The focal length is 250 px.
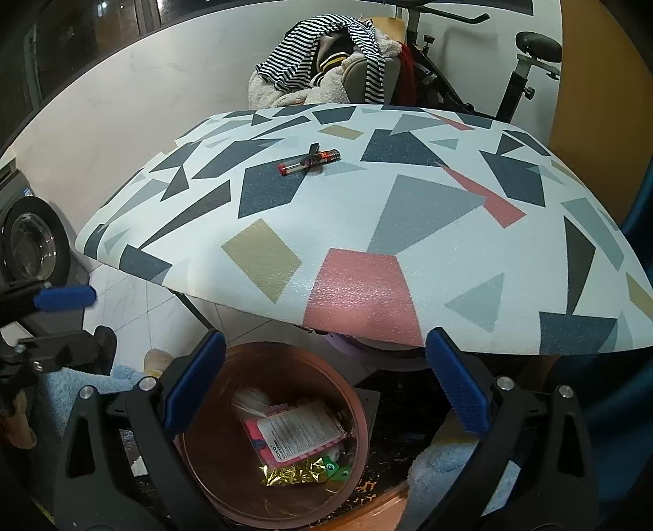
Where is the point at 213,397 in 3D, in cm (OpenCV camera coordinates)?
(-18.0, 21.5, 32.9)

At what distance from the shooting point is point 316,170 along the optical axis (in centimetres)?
30.9

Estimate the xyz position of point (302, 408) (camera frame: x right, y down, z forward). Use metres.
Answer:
(-0.045, 0.272, 0.409)

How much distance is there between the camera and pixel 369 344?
446 millimetres

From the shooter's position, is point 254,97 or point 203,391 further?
point 254,97

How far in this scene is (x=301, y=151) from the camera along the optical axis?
35.8 centimetres

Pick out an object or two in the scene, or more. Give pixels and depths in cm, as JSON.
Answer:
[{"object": "pink packet", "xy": [295, 432], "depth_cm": 35.9}, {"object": "pale crumpled scrap", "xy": [252, 398], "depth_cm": 40.6}]

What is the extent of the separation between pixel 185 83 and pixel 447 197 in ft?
4.020

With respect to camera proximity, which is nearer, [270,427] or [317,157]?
[317,157]

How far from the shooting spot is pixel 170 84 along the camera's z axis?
76.7 cm

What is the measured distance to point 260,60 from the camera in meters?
0.905

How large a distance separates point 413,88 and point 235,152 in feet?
2.777

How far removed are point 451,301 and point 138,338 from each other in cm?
101.0

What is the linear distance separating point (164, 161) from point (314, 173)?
405mm

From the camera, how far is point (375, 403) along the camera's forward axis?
1.523ft

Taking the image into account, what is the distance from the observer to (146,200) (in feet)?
1.115

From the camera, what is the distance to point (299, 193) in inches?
10.83

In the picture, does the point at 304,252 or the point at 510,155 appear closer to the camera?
the point at 304,252
